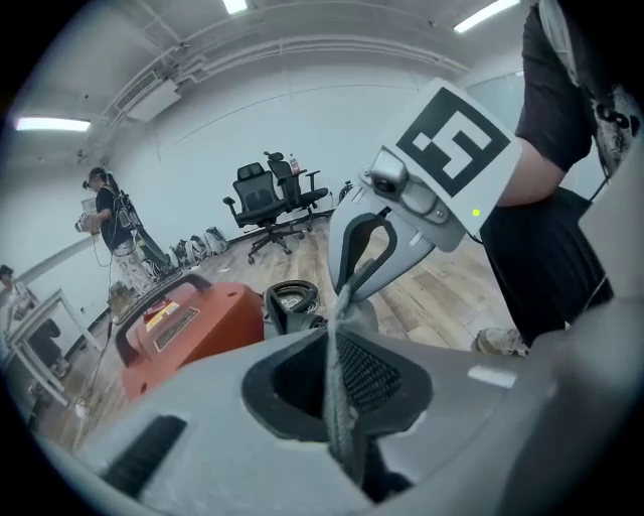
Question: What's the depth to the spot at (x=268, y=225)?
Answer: Close to 1511 millimeters.

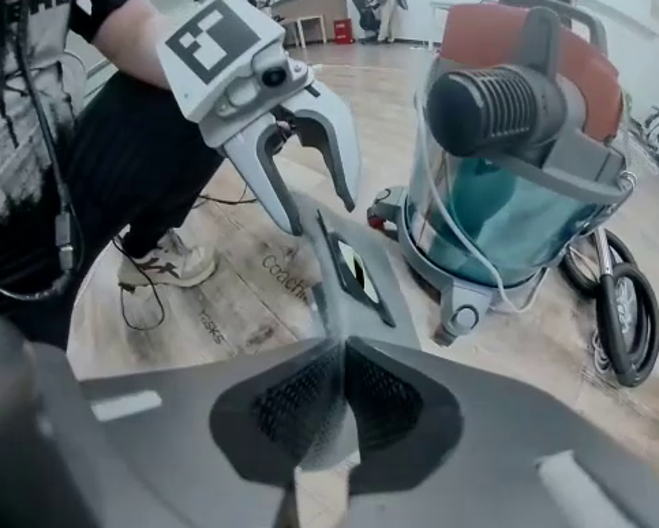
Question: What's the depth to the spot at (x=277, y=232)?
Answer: Close to 536 millimeters.

